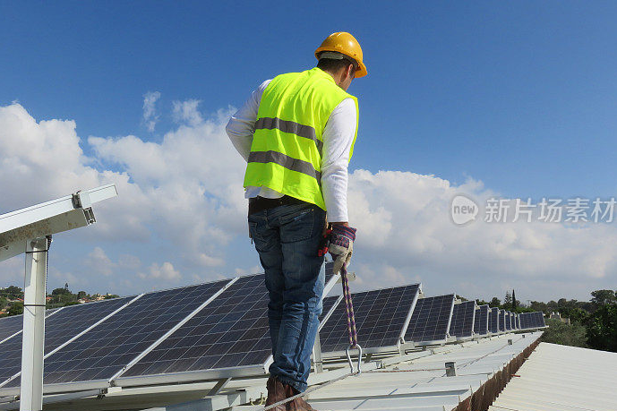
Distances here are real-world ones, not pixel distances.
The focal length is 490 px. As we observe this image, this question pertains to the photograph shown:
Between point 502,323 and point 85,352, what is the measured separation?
113 ft

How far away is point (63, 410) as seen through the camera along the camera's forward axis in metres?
5.29

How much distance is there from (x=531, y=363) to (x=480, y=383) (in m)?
8.62

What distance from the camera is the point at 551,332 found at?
5450cm

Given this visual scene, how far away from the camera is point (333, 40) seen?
11.3ft

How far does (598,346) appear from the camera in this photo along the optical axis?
4448 cm

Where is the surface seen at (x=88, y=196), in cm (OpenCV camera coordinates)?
(-128, -5, 281)

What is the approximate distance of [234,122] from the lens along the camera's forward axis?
3522 millimetres

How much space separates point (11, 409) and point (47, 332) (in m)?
4.80

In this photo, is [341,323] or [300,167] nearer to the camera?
[300,167]

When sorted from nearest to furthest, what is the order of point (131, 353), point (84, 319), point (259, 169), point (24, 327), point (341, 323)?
point (24, 327), point (259, 169), point (131, 353), point (84, 319), point (341, 323)

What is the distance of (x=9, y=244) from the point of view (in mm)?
2628

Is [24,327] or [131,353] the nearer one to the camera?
[24,327]

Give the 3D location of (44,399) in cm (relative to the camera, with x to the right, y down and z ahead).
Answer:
(-264, 194, 482)

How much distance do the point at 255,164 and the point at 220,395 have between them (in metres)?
1.74

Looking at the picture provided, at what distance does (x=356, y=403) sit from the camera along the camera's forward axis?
3.07 m

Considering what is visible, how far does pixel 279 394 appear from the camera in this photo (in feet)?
9.02

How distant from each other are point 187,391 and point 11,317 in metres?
8.81

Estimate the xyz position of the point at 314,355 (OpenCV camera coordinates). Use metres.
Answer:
(0.06, 1.56, 5.10)

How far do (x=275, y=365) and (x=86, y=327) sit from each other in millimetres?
6201

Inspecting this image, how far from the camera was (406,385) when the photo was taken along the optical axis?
158 inches

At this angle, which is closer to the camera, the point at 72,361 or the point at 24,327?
the point at 24,327

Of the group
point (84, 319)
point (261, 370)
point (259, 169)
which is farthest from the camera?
point (84, 319)
